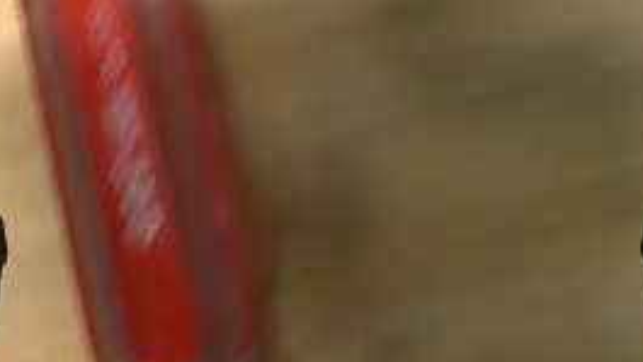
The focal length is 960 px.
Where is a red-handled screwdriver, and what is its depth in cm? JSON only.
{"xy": [146, 210], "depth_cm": 13.4}
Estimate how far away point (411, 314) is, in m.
0.137
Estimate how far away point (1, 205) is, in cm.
15.0
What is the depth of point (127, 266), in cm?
13.4
